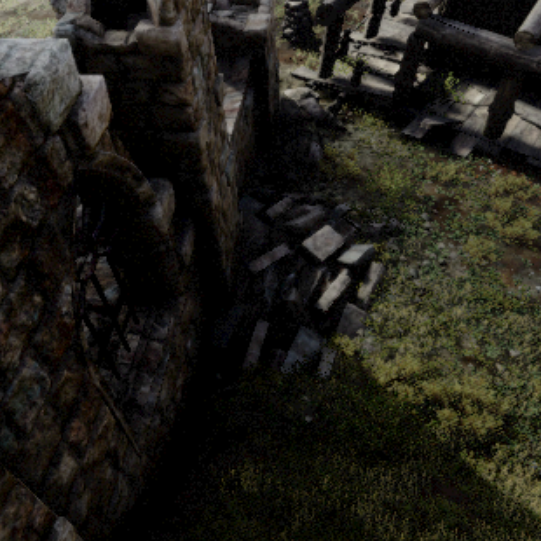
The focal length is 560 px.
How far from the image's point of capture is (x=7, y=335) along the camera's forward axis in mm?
3574

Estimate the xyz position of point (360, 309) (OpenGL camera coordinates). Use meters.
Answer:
(1.42, -0.57, -9.16)

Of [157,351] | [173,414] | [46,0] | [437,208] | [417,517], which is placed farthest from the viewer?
[46,0]

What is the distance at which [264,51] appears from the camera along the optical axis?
10.4 meters

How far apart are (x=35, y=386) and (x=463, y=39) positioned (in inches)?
429

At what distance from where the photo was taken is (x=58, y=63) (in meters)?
3.66

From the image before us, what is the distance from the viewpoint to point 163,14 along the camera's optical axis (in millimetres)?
5123

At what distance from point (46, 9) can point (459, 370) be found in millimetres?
18960

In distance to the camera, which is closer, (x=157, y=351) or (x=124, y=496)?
(x=124, y=496)

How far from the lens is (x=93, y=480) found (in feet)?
16.8

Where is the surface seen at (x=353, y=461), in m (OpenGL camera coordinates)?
(1.01, -2.31, -7.35)

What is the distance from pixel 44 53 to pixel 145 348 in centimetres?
396

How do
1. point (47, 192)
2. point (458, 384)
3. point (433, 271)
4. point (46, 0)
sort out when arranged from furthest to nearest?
point (46, 0), point (433, 271), point (458, 384), point (47, 192)

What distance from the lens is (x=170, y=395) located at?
719 centimetres

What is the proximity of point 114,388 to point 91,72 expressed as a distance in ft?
11.5

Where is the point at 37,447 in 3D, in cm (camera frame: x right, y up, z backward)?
(-166, -123, -409)

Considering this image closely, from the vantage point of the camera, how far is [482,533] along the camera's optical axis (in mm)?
5925

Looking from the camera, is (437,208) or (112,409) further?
(437,208)

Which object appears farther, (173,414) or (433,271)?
(433,271)

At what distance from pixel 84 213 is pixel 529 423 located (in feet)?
20.7

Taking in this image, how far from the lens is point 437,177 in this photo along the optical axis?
1174cm

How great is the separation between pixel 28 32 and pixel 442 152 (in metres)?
14.3

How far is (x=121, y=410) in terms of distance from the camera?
18.8 feet
